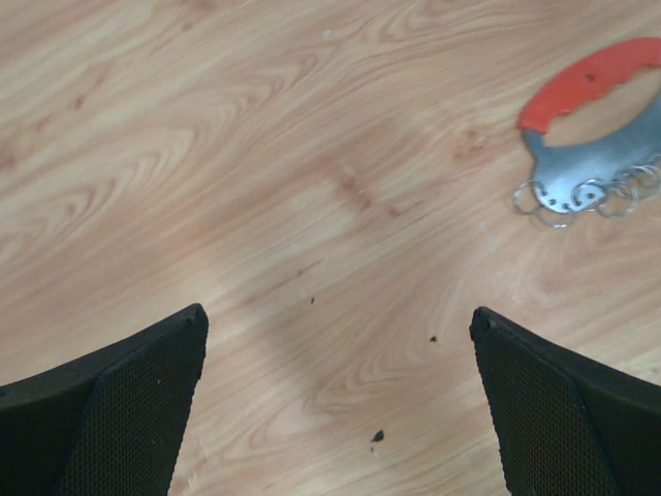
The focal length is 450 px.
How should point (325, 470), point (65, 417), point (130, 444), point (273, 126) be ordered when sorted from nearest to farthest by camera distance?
point (65, 417), point (130, 444), point (325, 470), point (273, 126)

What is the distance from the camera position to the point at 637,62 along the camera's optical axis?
1.017 ft

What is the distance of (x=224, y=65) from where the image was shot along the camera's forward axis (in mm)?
324

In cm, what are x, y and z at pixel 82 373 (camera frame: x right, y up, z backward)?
(-4.9, -2.5, -8.8)

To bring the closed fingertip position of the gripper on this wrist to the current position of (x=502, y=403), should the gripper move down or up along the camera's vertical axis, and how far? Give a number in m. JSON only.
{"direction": "down", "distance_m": 0.021}

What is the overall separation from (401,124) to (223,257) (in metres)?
0.155

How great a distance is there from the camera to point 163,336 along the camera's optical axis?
0.114 meters

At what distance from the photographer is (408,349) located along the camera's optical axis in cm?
29.9

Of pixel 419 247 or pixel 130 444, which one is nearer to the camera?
pixel 130 444

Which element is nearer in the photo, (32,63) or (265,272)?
(265,272)

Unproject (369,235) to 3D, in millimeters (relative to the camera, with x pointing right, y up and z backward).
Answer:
(27, 9, -308)

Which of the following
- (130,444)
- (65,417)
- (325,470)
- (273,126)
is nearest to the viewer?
(65,417)

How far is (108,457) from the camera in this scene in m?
0.087

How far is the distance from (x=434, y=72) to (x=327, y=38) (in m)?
0.081

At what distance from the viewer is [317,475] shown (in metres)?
0.294

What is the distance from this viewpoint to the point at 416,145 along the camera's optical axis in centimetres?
31.2

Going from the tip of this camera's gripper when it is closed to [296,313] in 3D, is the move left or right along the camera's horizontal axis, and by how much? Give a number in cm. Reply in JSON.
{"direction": "left", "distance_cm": 2.5}

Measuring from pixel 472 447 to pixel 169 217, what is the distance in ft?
0.850

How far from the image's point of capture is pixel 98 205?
1.046ft

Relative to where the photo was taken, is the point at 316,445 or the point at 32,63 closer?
the point at 316,445

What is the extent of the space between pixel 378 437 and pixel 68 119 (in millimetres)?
314

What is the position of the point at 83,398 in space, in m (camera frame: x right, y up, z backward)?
(-0.044, -0.026, -0.078)

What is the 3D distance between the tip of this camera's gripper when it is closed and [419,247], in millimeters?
168

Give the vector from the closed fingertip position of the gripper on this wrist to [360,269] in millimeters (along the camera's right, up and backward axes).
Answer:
(19, 6, -157)

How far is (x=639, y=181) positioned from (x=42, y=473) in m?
0.358

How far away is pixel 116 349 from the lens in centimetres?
10.3

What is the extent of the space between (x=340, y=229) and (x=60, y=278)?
0.200 m
